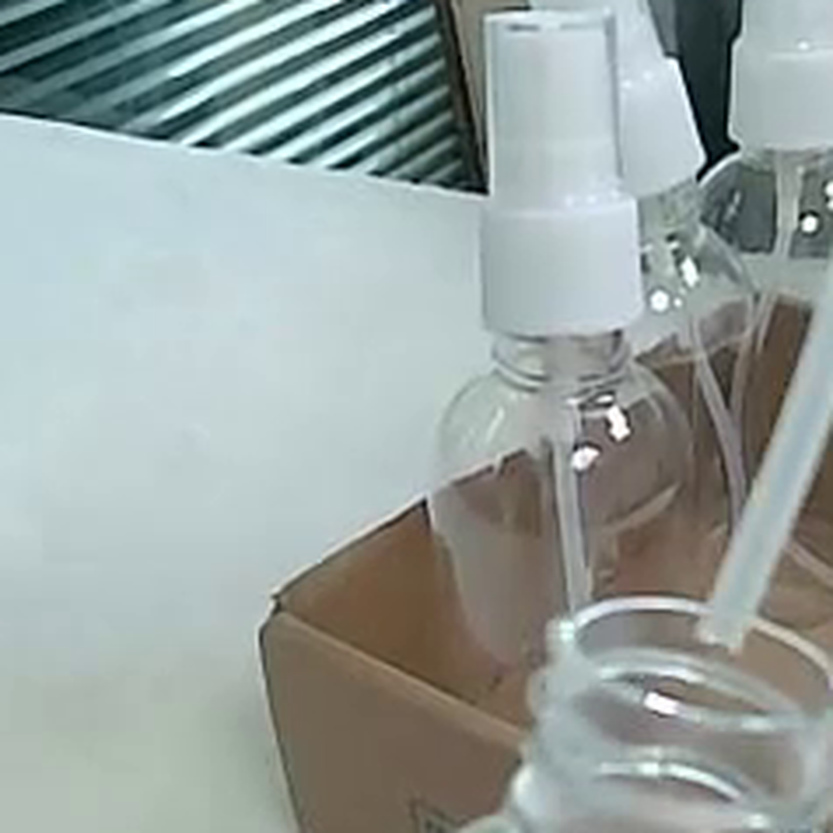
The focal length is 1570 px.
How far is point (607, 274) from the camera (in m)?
0.215
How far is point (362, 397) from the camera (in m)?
0.439
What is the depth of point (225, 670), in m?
0.343
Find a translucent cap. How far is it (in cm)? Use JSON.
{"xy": [558, 232], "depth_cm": 21.2}
